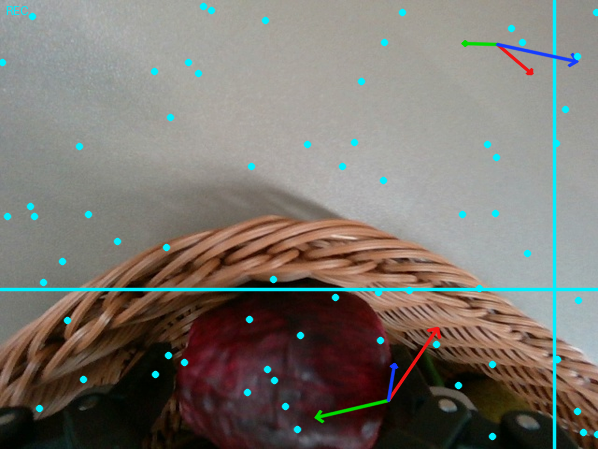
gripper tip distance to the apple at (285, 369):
0.050 metres
